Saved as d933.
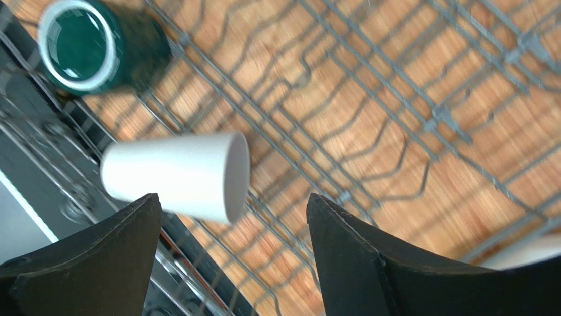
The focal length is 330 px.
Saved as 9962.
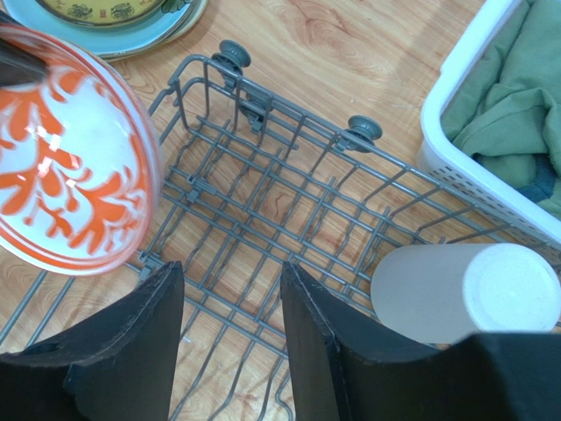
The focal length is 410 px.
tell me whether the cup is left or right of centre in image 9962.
right

